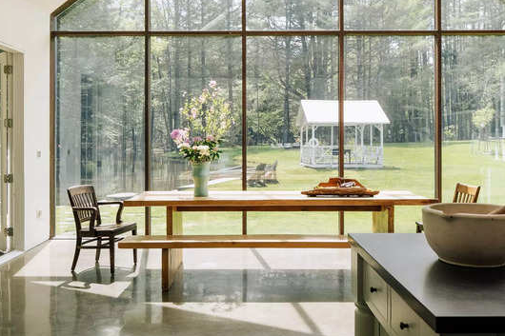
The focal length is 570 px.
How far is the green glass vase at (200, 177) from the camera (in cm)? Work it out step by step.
Edge pixels: (201, 162), (201, 197)
Physical size ≈ 32.2 cm
Apparent size = 197 − 162 = 35 px
Depth = focal length × physical size / apparent size = 570 × 32.2 / 35 = 524.4 cm
